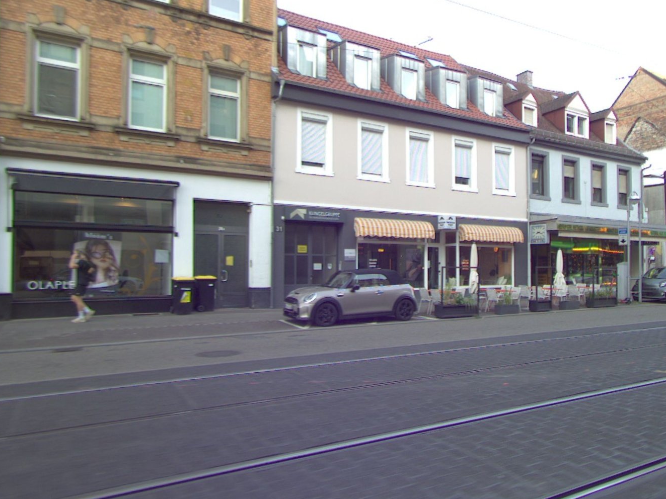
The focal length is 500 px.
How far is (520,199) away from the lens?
22309 millimetres

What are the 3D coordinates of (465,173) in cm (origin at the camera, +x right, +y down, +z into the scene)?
(575, -317, 2107)

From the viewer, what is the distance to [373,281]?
14.0m

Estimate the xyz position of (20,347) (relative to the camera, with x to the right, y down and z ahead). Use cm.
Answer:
(-570, 173, 952)

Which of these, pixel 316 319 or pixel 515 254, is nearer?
pixel 316 319

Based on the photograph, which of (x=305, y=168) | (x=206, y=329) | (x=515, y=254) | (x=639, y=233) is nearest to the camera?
(x=206, y=329)

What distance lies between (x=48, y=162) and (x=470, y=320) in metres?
12.0

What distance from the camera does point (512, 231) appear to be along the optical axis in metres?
21.4

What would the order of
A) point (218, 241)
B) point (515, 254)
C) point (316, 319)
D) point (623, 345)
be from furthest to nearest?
1. point (515, 254)
2. point (218, 241)
3. point (316, 319)
4. point (623, 345)

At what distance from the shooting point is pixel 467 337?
355 inches

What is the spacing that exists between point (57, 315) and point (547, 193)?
67.1 feet

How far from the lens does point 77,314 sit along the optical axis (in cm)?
1314

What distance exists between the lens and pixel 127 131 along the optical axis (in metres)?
14.8

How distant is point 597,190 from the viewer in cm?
2525

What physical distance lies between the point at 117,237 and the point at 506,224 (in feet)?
50.2

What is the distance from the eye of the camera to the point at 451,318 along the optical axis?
43.3 feet

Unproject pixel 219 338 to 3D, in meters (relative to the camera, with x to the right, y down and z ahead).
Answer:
(-2.27, 1.72, 10.18)

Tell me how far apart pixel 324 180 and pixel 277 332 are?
306 inches

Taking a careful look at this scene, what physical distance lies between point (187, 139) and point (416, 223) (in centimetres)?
874

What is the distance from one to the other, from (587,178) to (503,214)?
6464 millimetres

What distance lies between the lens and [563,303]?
680 inches

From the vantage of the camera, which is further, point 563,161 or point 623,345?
point 563,161

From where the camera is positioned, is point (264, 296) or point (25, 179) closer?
point (25, 179)
